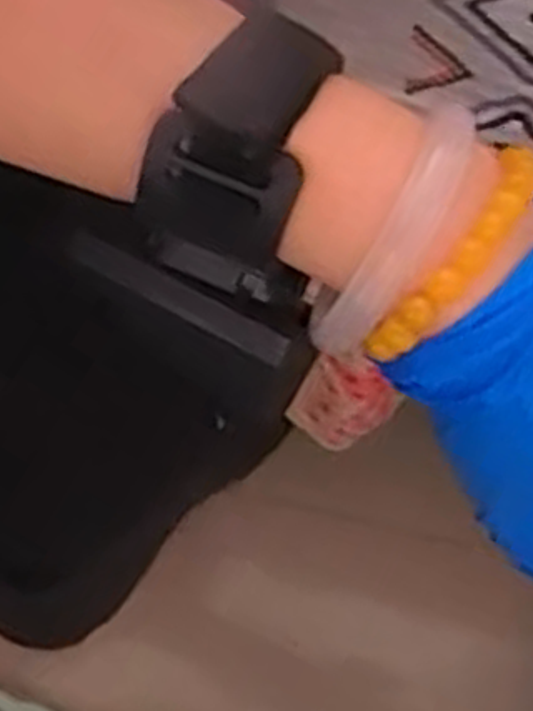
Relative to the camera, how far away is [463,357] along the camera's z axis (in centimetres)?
25.9

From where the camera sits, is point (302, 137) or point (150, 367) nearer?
point (302, 137)

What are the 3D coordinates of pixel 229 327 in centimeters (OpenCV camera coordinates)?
(-1.0, -0.7, 29.4)

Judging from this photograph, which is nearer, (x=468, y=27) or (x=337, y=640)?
(x=468, y=27)

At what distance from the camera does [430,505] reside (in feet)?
3.659

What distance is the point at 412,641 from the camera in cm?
112.4

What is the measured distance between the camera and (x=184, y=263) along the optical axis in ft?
0.938

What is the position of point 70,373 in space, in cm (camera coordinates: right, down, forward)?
(-9.5, 0.9, 55.2)

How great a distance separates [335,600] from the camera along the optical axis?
1158mm

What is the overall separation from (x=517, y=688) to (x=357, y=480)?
23.3cm

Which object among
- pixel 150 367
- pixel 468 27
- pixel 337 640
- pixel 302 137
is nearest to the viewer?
pixel 302 137

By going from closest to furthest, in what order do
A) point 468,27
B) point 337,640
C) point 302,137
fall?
point 302,137
point 468,27
point 337,640

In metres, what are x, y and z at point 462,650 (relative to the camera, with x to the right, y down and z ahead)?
(0.179, 0.270, 1.102)

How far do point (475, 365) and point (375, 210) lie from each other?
0.041 m

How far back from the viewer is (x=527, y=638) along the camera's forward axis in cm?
107.0

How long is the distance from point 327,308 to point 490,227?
4.3 cm

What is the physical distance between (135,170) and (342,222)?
0.166ft

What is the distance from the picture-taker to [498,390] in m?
0.262

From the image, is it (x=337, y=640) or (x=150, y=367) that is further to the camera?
(x=337, y=640)

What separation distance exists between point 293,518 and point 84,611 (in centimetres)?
52.0

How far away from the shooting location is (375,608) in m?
1.144

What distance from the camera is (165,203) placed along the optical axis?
26.9cm

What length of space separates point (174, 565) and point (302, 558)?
0.139 metres
